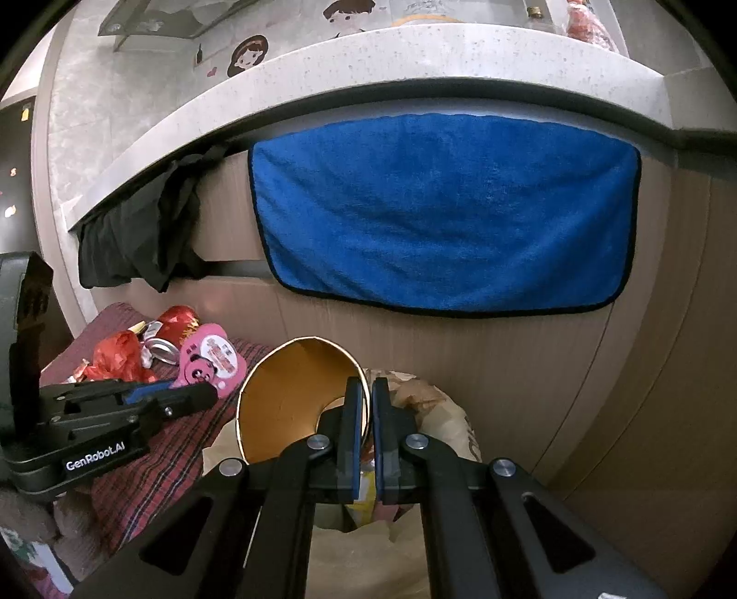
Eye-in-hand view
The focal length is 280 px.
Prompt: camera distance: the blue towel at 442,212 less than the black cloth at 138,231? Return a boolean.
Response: true

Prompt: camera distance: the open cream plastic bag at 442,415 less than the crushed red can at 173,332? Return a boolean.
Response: true

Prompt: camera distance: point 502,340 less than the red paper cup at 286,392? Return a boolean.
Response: false

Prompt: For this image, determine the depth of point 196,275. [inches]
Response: Measured from the camera, point 196,275 is 13.8 inches away.

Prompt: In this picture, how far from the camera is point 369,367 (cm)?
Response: The distance between the lens and point 369,367 is 32.4 centimeters.

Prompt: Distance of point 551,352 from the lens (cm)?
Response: Point 551,352 is at a depth of 24.0 centimeters.

